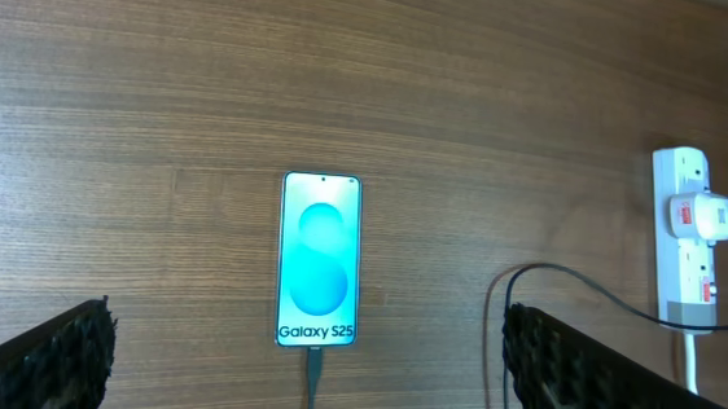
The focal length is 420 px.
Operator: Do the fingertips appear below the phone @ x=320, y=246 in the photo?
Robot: Yep.
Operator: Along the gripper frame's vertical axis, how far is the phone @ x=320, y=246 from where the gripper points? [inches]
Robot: down: 5.5
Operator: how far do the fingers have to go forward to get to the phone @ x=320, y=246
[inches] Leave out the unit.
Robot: 9.0
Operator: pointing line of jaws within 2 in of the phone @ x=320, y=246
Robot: Nope.
